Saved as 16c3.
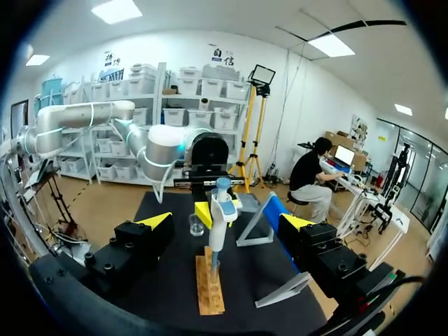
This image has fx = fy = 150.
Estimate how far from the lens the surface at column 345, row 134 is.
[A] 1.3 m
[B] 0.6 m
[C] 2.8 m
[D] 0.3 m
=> [C] 2.8 m
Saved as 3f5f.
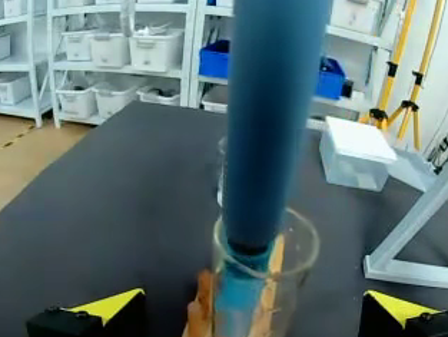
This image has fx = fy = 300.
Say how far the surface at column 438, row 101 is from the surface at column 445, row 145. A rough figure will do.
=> 0.4 m
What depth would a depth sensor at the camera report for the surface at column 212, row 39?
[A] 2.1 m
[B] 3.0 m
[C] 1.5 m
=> [A] 2.1 m
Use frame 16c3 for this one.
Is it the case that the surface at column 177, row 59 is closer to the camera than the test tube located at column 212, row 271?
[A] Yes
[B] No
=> [B] No
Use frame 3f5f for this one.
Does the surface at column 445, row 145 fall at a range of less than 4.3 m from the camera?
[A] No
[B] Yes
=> [B] Yes
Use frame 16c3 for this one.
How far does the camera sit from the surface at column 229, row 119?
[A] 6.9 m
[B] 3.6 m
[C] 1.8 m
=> [C] 1.8 m
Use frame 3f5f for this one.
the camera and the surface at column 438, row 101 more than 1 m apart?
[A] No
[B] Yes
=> [B] Yes
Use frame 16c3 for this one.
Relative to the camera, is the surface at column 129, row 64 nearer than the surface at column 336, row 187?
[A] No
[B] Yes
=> [B] Yes
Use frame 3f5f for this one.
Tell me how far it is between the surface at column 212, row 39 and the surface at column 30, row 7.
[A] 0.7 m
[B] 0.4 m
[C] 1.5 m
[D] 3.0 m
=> [C] 1.5 m
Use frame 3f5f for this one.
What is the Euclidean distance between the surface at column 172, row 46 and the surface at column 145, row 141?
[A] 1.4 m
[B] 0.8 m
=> [A] 1.4 m
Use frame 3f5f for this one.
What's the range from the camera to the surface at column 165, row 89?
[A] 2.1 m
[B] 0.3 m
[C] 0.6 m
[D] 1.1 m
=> [A] 2.1 m
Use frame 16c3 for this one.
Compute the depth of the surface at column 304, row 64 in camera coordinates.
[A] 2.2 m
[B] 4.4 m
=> [A] 2.2 m
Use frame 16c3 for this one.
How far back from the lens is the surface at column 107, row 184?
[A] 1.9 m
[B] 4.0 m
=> [A] 1.9 m
